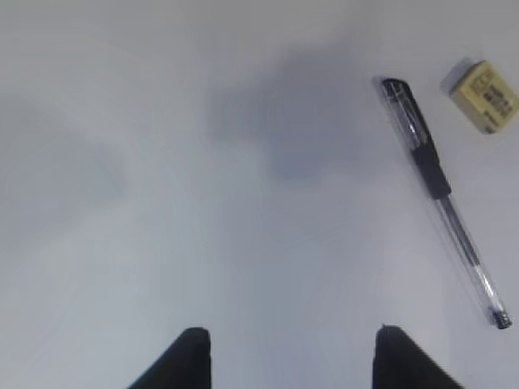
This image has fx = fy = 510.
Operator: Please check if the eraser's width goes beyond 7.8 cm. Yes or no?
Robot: No
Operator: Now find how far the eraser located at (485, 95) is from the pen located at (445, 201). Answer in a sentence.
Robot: The Euclidean distance from the pen to the eraser measures 5.8 cm.
